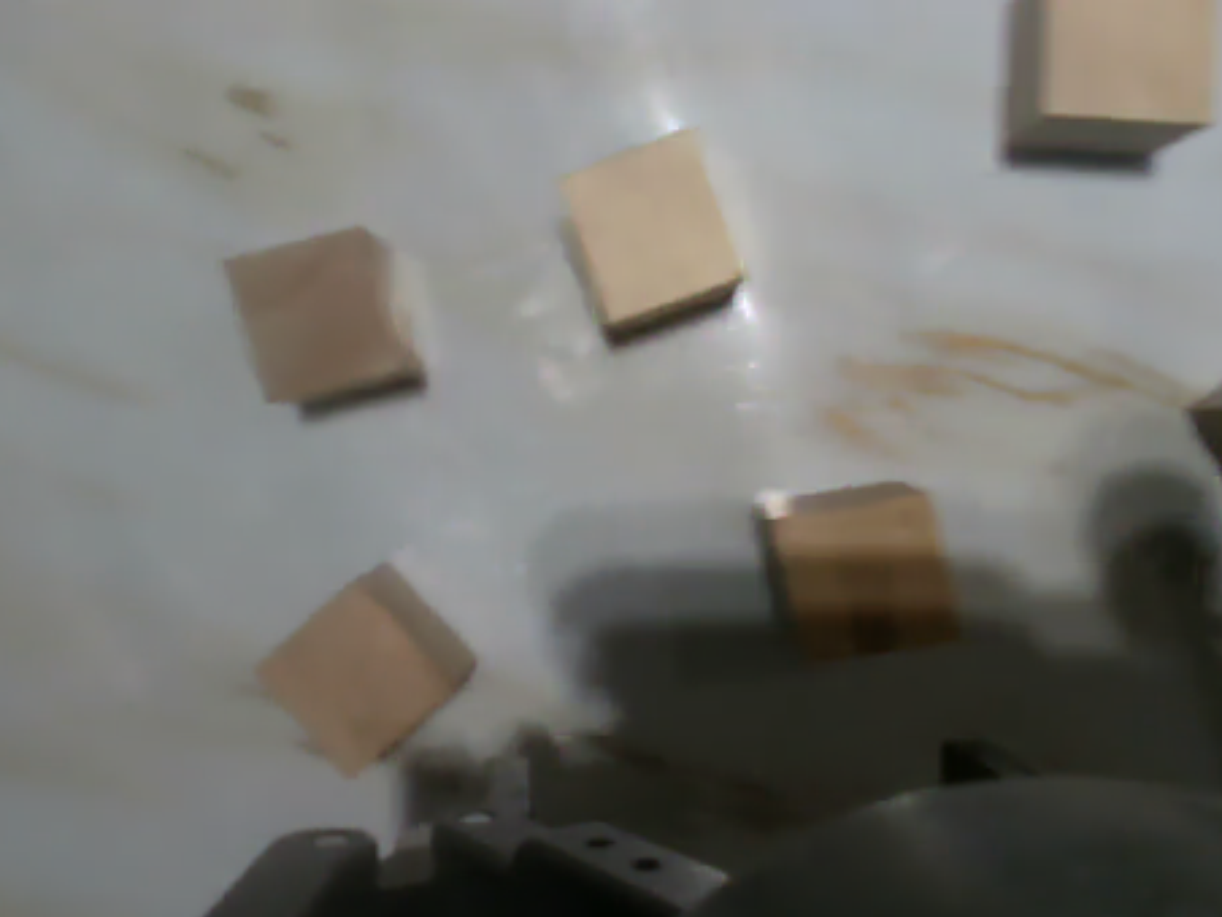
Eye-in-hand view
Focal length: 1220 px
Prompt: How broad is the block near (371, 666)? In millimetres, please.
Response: The block near (371, 666): about 36 mm.

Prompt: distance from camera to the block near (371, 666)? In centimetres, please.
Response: Depth: 24.3 cm.

